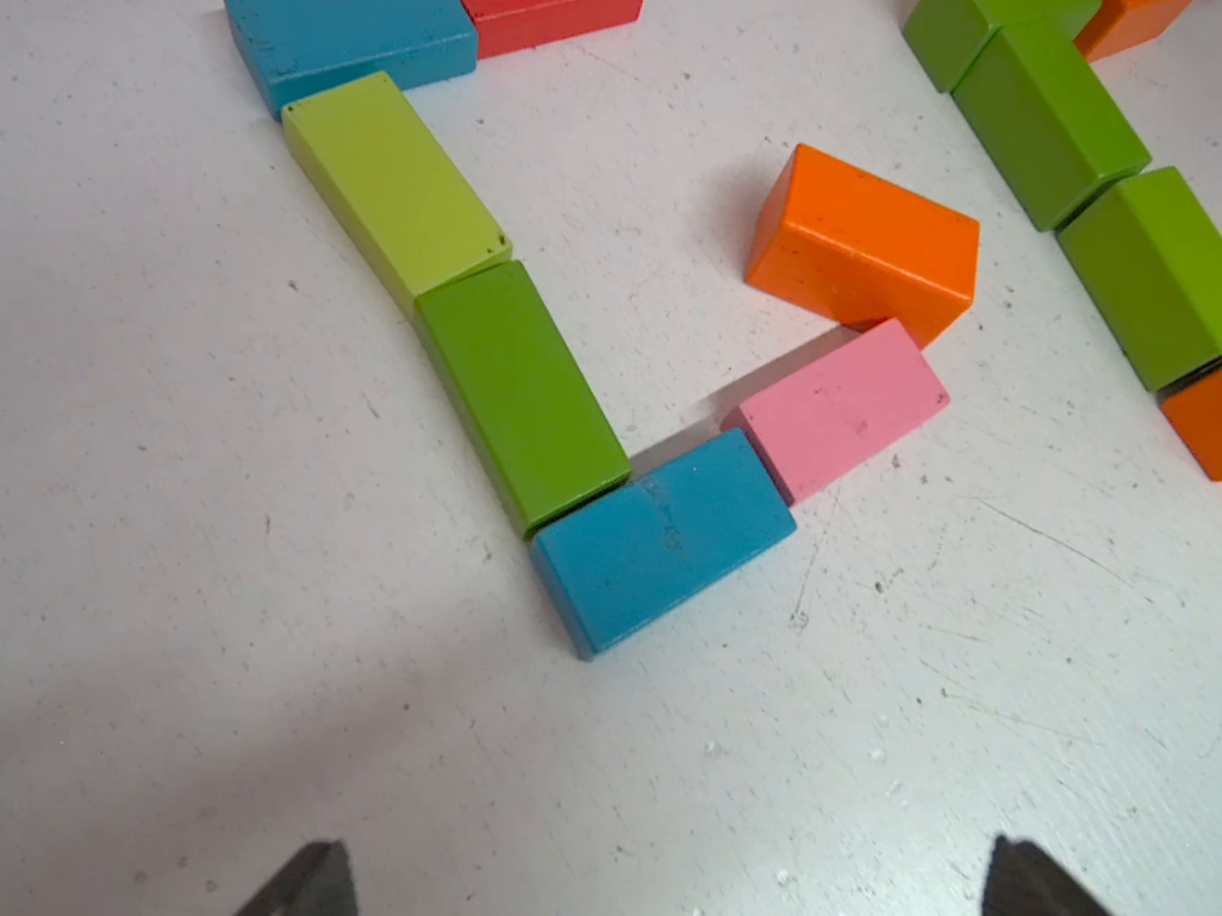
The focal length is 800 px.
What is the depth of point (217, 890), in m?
0.154
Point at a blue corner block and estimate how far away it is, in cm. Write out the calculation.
Pixel: (660, 538)
Edges: (555, 600), (772, 480)
Size in the image = √((772 − 555)² + (600 − 480)²) = 248 px
True size ≈ 6.0 cm
Distance from the camera = focal length × true size / size in the image = 800 × 6.0 / 248 = 19.4 cm
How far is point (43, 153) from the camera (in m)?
0.198
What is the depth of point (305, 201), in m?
0.212
